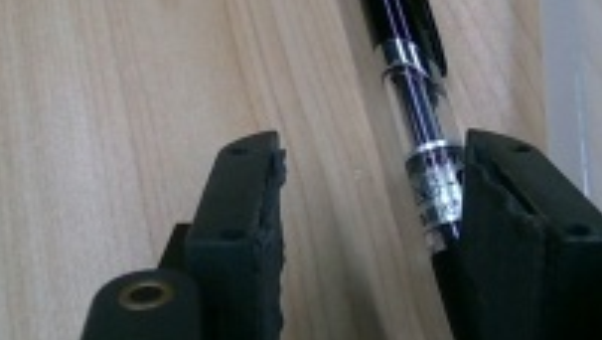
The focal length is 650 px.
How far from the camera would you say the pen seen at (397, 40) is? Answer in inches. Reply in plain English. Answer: The pen seen at (397, 40) has a depth from the camera of 5.1 in.
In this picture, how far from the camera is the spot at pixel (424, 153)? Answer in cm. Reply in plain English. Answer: In camera coordinates, the spot at pixel (424, 153) has a depth of 11.9 cm.
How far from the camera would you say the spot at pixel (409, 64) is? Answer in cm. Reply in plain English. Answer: The distance between the lens and the spot at pixel (409, 64) is 12.7 cm.
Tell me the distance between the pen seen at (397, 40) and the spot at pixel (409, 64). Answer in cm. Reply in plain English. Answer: The distance of the pen seen at (397, 40) from the spot at pixel (409, 64) is about 0.7 cm.
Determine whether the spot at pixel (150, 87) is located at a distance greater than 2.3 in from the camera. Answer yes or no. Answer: Yes
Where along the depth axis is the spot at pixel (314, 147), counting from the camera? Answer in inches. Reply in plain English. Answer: The spot at pixel (314, 147) appears at a camera distance of 5.1 in.
